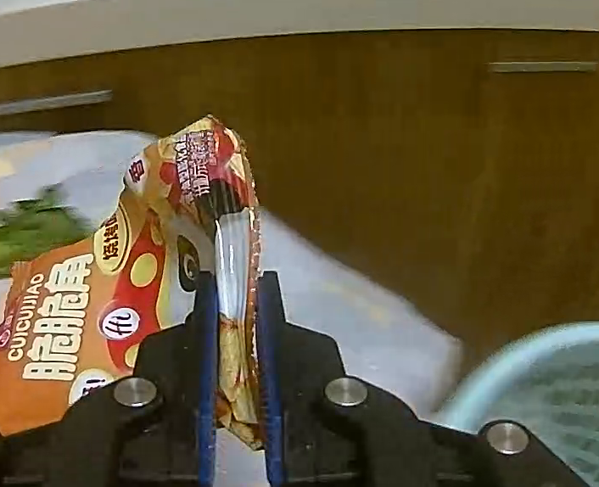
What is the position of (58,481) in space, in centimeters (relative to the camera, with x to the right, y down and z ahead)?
(-3.1, 3.3, 6.0)

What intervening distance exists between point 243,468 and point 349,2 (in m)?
0.355

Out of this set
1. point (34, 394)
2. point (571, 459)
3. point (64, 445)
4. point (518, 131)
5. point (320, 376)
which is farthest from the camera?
point (518, 131)

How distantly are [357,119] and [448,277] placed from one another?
0.284 meters

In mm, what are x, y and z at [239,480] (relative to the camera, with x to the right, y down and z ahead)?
(-23, 103, 208)

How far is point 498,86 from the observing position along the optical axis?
0.484 metres

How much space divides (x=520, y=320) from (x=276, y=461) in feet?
2.588

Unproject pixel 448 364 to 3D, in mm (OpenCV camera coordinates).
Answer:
(86, 71, 287)

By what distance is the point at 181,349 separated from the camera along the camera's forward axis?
9.2cm

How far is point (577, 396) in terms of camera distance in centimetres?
35.5

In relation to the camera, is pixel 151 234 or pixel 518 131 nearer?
pixel 151 234

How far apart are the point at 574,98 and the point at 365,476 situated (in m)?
0.559

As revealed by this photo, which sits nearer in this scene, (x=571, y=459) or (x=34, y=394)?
(x=34, y=394)

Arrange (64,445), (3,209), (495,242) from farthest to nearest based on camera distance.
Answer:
1. (495,242)
2. (3,209)
3. (64,445)

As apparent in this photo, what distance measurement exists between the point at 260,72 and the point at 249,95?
25 mm

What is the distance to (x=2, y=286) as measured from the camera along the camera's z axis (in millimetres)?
279

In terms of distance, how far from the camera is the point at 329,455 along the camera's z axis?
0.077m

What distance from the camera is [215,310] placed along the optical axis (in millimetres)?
105

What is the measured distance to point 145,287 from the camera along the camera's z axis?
0.143 m

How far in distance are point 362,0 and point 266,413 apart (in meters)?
0.394

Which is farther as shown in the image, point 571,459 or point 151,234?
point 571,459

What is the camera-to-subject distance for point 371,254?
62.1 cm

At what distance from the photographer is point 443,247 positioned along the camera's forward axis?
633 mm
